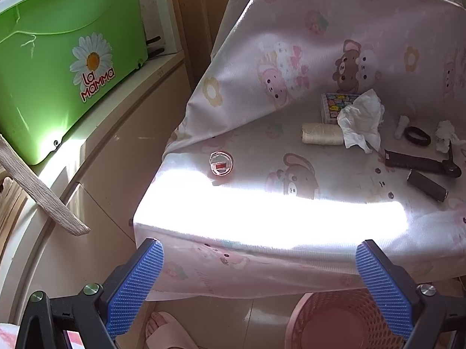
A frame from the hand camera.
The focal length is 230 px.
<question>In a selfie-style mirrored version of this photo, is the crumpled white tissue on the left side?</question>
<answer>yes</answer>
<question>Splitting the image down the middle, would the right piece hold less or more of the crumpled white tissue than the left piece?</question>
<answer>more</answer>
